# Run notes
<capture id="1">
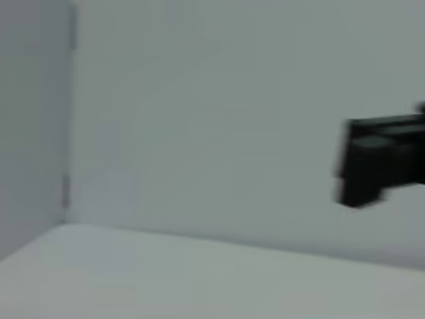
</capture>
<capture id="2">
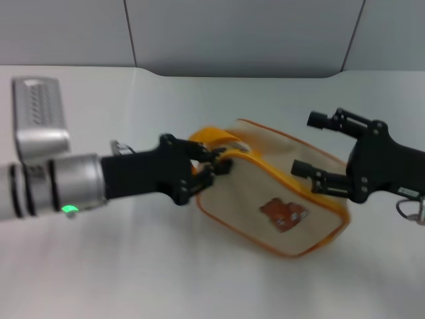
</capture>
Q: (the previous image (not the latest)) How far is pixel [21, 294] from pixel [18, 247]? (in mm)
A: about 106 millimeters
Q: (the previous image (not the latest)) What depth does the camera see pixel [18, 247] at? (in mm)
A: about 799 millimeters
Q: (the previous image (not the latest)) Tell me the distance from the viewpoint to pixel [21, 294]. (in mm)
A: about 698 millimeters
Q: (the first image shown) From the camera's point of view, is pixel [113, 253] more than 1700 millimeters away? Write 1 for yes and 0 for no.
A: 0
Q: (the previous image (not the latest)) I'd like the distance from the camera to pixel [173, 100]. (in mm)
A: about 856 millimeters
